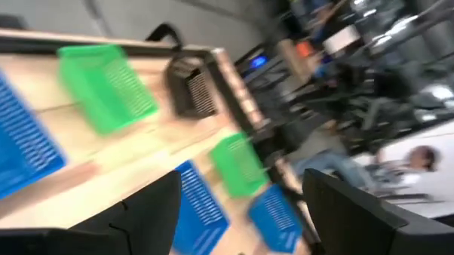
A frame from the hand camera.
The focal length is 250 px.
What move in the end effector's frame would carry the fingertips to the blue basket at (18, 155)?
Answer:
Left: 27.8 cm; down: 7.6 cm; forward: 19.6 cm
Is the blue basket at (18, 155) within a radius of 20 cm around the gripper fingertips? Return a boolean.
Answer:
False
